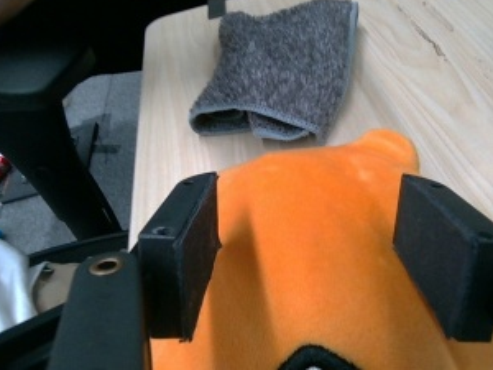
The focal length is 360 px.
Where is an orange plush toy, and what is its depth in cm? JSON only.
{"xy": [311, 321], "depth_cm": 7.2}
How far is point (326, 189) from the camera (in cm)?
9.9
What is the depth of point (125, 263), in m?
0.06
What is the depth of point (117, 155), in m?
1.31
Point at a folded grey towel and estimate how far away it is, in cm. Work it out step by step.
Pixel: (286, 66)
Endpoints: (218, 61), (351, 73)
Apparent size = √((351 - 218)² + (73 - 61)²) = 134 px
Physical size ≈ 10.3 cm
Distance = focal length × physical size / apparent size = 360 × 10.3 / 134 = 27.7 cm
